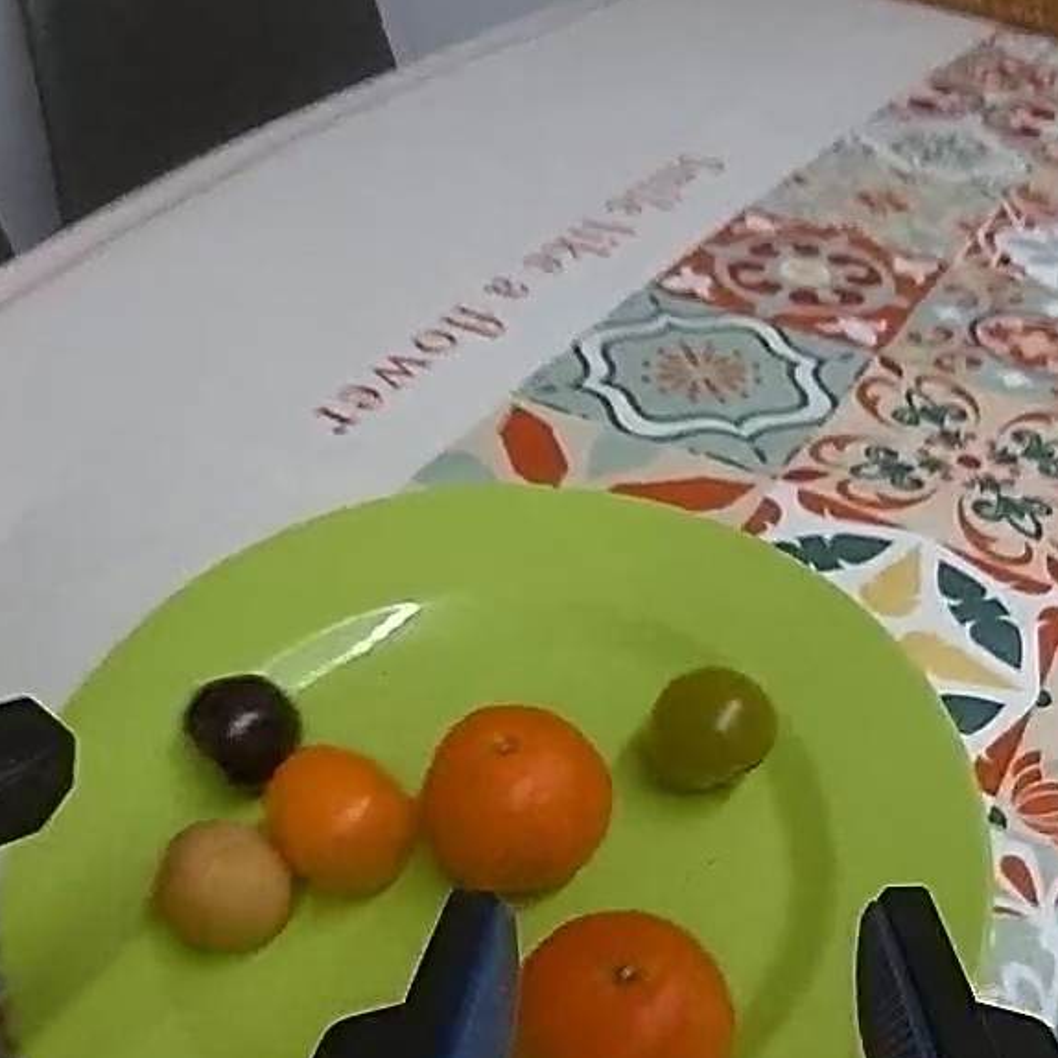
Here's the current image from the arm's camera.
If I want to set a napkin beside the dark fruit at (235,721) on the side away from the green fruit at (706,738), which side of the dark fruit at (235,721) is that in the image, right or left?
Left.
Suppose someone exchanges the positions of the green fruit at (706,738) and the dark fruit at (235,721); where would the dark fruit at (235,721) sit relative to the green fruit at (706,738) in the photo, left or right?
Right.
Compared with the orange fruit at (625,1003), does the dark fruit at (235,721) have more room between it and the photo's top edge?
No.
